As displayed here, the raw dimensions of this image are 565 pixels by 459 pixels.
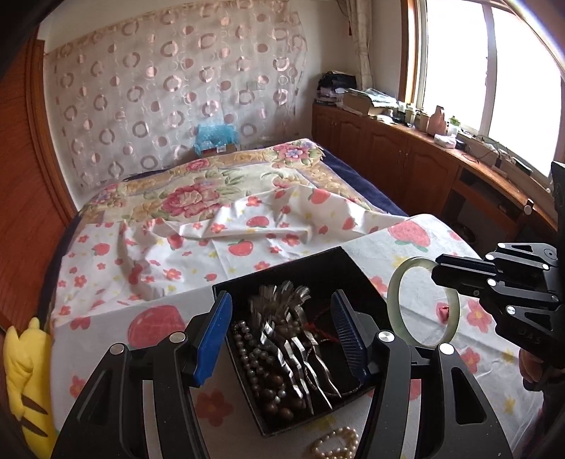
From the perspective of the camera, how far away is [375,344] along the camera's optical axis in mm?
72

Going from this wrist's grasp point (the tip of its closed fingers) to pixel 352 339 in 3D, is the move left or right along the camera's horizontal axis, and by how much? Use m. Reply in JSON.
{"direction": "right", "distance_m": 0.030}

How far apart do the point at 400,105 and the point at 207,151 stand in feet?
5.351

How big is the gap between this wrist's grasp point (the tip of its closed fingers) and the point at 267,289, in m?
0.056

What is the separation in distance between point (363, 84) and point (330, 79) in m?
0.311

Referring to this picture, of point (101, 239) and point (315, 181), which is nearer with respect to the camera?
point (101, 239)

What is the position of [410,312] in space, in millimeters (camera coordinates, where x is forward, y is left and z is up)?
(209, -148, -84)

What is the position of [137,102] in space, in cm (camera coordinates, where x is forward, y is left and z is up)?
(118.2, 115.3, 109.9)

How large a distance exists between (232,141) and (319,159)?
35.83 inches

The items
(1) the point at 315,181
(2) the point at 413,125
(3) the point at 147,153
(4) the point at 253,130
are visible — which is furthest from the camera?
(4) the point at 253,130

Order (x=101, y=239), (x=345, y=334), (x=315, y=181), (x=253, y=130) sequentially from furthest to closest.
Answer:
(x=253, y=130)
(x=315, y=181)
(x=101, y=239)
(x=345, y=334)

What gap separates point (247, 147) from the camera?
6.108ft

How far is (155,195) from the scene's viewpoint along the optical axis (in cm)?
92.9

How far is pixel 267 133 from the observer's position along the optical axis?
1.857 m

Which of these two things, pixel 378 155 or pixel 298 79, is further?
pixel 298 79

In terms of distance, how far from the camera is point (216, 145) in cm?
163.5

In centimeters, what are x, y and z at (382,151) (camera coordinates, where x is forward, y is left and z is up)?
(134.2, -71.9, 63.0)

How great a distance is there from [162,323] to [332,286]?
187 millimetres

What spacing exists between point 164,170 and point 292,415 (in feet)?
4.355

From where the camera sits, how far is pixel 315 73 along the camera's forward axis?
162.8 cm

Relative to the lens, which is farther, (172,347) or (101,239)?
(101,239)

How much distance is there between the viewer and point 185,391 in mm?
50

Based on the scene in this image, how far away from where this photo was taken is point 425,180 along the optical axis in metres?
1.099

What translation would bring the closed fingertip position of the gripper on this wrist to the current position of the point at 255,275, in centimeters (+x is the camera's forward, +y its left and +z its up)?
(5.3, 2.3, 0.4)

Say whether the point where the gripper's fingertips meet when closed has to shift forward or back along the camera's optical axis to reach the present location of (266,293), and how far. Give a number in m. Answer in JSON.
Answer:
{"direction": "forward", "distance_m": 0.053}

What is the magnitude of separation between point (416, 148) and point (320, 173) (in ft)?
2.230

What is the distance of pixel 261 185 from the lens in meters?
0.966
